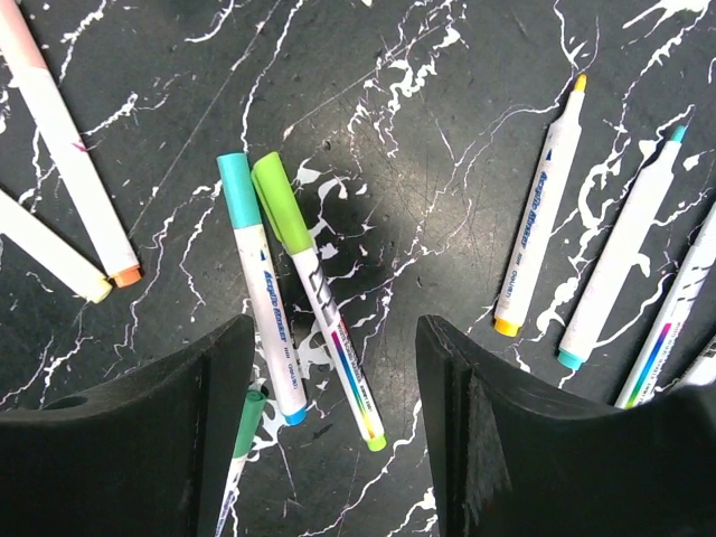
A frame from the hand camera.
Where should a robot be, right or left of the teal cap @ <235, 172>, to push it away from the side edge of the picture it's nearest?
left

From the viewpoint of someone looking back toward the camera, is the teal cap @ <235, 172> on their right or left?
right

